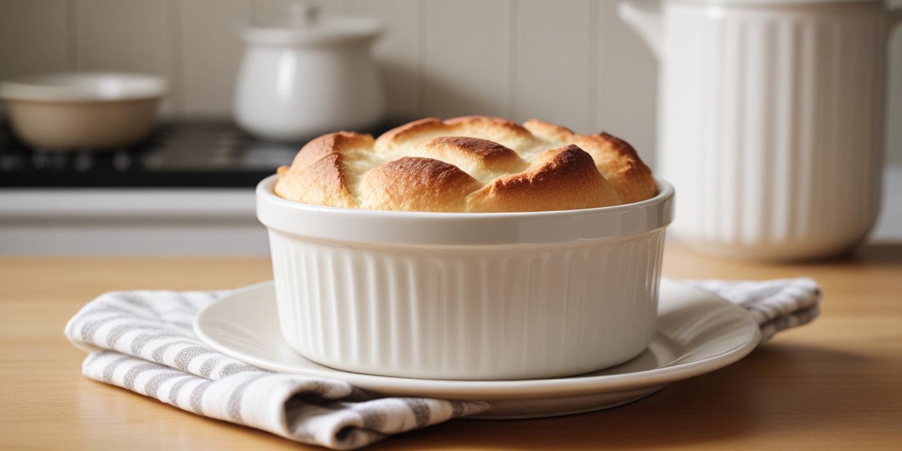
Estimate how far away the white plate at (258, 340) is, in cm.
99.1
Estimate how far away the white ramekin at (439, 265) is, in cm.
95.4
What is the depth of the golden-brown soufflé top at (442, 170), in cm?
97.6
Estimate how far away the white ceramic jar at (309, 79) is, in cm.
166.4
